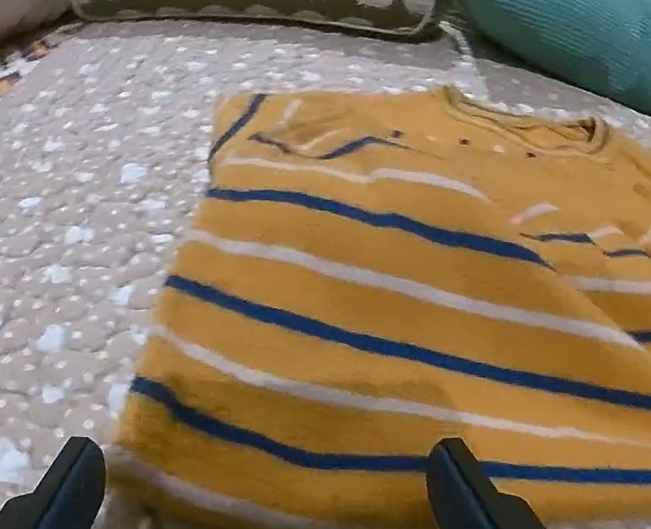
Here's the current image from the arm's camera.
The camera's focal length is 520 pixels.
Could you check if the spot at (x=41, y=527) is closer to the camera than 4.8 cm?
A) No
B) Yes
A
Is the gap between the camera and the spot at (x=265, y=521) smaller than 6 cm?
A) Yes
B) No
B
depth from camera for the spot at (x=625, y=18)
A) 19.7 cm
B) 43.0 cm
B
The spot at (x=21, y=256) or the spot at (x=475, y=50): which one is nearer the camera?
A) the spot at (x=21, y=256)
B) the spot at (x=475, y=50)
A
How far does the spot at (x=358, y=180) lie from the point of view of this shot?
A) 5.1 cm
B) 18.5 cm
C) 9.7 cm
B
